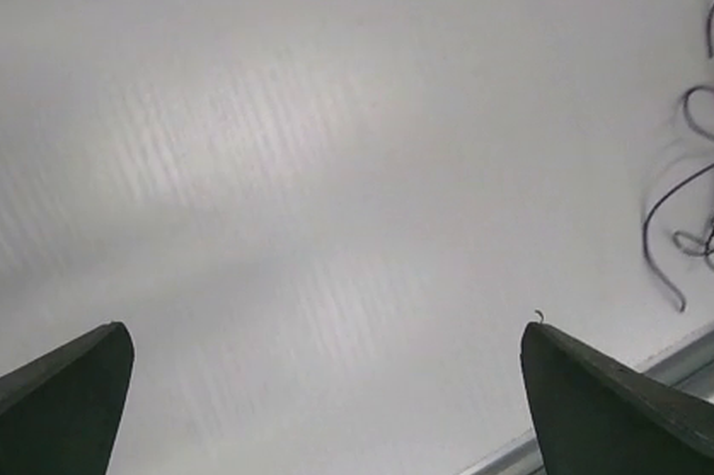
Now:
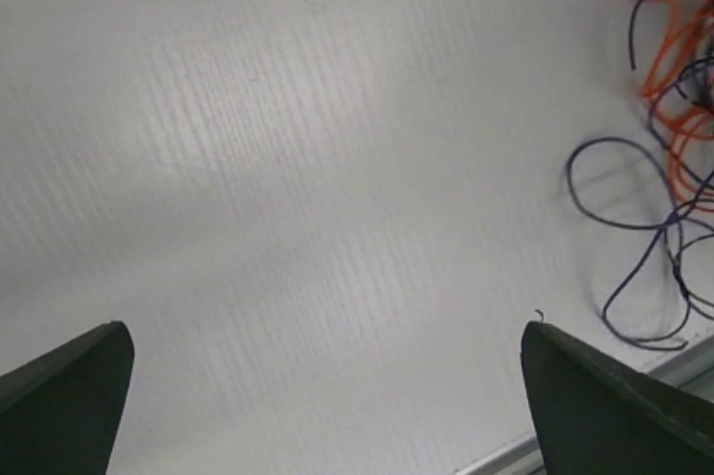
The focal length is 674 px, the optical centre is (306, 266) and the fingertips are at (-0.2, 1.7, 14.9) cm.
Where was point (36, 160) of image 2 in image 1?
[10, 193]
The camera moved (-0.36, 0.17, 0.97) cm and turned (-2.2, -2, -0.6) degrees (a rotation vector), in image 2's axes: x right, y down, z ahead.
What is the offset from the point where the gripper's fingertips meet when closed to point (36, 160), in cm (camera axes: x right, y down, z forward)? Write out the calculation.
Same point in image 1: (10, 193)
Lens distortion: small
With the camera's turn undone = (10, 193) rotated by (2.2, 2, 0.6) degrees = (37, 165)
Parallax in y = 165 - 160 = 5 px, too small to triangulate
Depth ≈ 22.6 cm
Right of the camera = (x - centre x) * depth / focal length = (36 - 306) * 22.6 / 674 = -9.1 cm
Down from the camera = (y - centre y) * depth / focal length = (160 - 266) * 22.6 / 674 = -3.6 cm
Offset = (right, down, depth) - fingertips = (-9.1, -3.6, 22.6) - (-0.2, 1.7, 14.9) = (-8.9, -5.3, 7.7) cm
Is that point where the fingertips would close? no
